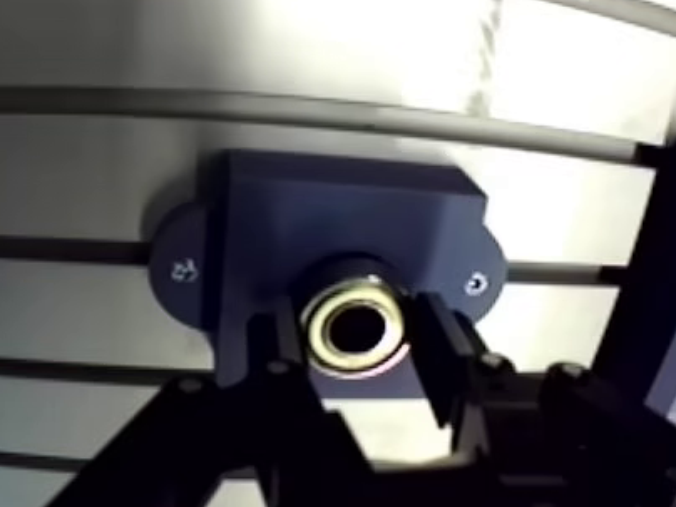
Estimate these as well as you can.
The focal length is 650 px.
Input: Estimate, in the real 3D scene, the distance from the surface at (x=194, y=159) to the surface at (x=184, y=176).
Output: It's about 6mm.
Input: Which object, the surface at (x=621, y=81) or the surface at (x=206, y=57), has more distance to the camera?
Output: I'd go with the surface at (x=621, y=81).
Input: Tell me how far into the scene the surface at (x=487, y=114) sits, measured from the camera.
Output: Roughly 198mm.
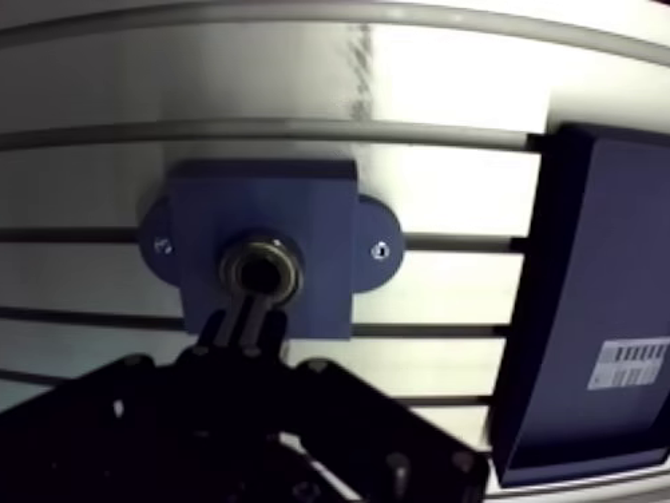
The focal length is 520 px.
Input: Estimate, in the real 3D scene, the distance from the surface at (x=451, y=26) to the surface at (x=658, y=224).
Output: It's about 141mm.
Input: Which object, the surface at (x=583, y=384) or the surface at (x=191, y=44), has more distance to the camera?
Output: I'd go with the surface at (x=583, y=384).
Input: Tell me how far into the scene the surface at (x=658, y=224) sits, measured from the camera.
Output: Roughly 219mm.
